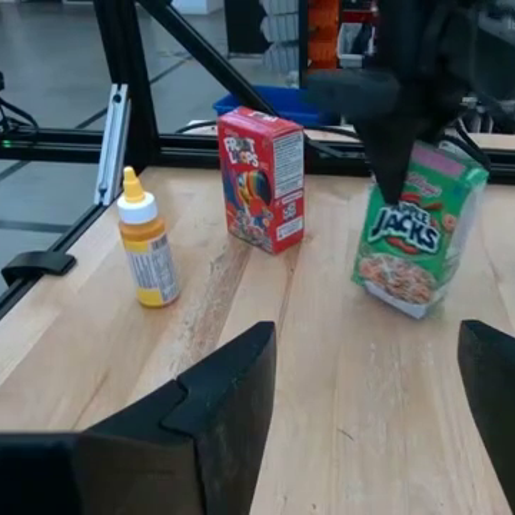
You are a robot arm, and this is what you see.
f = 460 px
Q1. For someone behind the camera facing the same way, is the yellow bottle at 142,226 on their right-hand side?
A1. no

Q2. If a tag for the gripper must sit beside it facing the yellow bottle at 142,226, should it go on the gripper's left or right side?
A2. left

